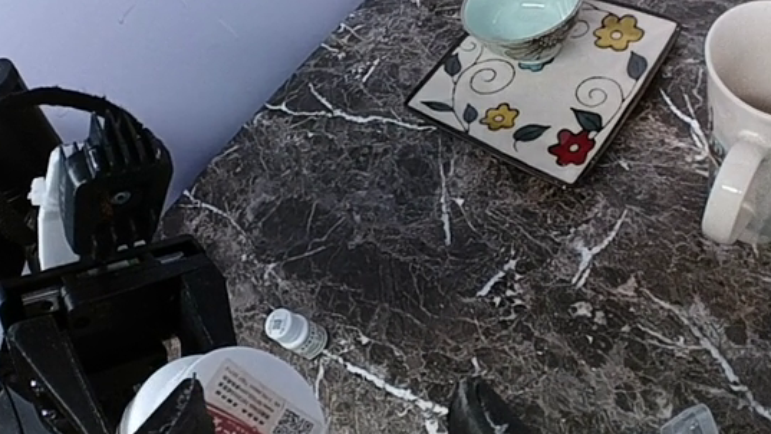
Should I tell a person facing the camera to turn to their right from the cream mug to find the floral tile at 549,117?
yes

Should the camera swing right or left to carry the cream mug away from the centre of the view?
left

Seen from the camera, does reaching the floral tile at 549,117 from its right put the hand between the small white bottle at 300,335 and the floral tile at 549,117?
no

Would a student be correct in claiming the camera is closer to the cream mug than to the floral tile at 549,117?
yes

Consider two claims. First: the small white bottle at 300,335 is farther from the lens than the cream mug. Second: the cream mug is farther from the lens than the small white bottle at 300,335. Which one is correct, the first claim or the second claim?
the first claim

